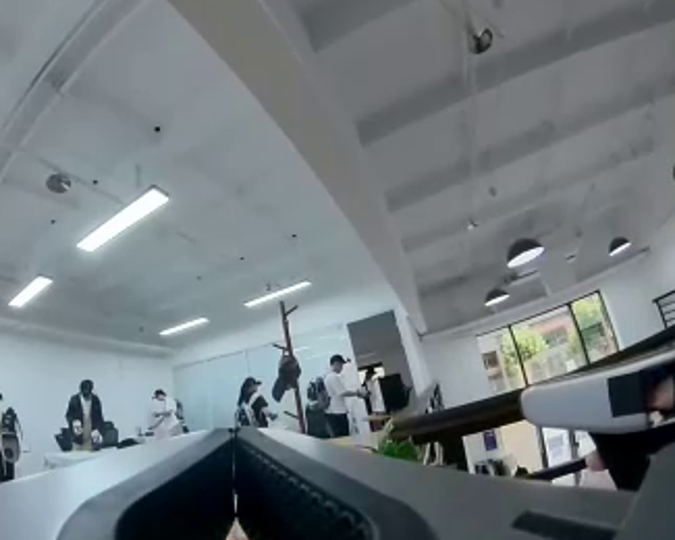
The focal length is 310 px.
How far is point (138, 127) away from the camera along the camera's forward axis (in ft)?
7.835

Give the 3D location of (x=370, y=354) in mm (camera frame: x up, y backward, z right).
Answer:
(-1478, -5630, 621)

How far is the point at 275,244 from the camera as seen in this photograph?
5.212 meters

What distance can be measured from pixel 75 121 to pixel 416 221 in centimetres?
507.2

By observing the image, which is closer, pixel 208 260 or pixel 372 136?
pixel 372 136

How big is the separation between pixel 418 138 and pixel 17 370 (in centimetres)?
725.9

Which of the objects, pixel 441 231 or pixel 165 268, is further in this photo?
pixel 441 231

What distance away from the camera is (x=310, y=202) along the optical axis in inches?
175.73

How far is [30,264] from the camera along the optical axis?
3.280m

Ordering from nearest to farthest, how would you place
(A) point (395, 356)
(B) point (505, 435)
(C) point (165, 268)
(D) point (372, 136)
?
1. (D) point (372, 136)
2. (C) point (165, 268)
3. (A) point (395, 356)
4. (B) point (505, 435)

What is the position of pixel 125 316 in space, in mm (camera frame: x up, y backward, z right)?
(-1013, -5567, -4429)

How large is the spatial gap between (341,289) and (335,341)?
1.018 m

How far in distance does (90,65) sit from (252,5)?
2.011m

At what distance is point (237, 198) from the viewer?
3.878 metres

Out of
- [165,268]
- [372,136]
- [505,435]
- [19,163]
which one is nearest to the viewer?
[19,163]

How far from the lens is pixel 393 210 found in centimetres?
491.1

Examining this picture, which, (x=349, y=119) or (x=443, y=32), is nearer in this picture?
(x=443, y=32)

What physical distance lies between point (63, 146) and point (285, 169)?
97.98 inches

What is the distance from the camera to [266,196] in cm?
403.8

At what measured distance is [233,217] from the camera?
418.4 centimetres

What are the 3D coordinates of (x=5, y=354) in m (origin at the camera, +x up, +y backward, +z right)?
(-1.472, -3.236, -5.470)

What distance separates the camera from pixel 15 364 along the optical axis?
11.065ft

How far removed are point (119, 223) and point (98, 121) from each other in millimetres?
994
